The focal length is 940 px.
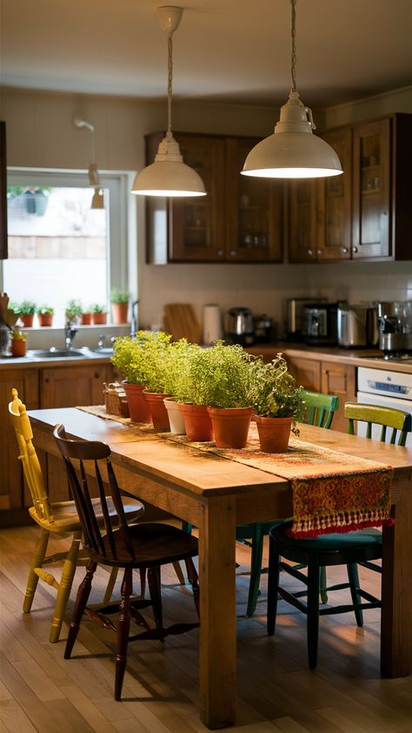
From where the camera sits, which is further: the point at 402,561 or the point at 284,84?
the point at 284,84

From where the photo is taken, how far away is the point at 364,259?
596 centimetres

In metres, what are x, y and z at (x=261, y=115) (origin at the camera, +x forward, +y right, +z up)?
(6.70, 0.39, 1.79)

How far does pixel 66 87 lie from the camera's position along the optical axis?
5.94m

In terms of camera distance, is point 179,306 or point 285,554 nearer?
point 285,554

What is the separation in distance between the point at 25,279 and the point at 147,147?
4.01ft

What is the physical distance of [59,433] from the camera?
345cm

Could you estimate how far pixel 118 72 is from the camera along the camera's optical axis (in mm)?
5535

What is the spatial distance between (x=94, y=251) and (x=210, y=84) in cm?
145

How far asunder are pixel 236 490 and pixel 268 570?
1154mm

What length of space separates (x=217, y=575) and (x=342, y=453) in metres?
0.72

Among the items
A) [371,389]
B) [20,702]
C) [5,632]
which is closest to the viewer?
[20,702]

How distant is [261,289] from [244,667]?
12.7 ft

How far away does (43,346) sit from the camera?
6.34m

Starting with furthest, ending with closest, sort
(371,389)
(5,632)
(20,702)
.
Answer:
(371,389) → (5,632) → (20,702)

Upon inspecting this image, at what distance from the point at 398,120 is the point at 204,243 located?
1.52 metres

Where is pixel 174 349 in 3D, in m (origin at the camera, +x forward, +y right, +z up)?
(3.91, -0.13, 0.07)

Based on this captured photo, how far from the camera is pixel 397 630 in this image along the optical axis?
3303 millimetres

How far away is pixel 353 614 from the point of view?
3988 millimetres

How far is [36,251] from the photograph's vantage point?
21.0 ft

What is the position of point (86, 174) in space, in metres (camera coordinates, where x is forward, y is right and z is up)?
(6.44, -0.82, 1.31)

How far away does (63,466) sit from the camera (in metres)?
5.60
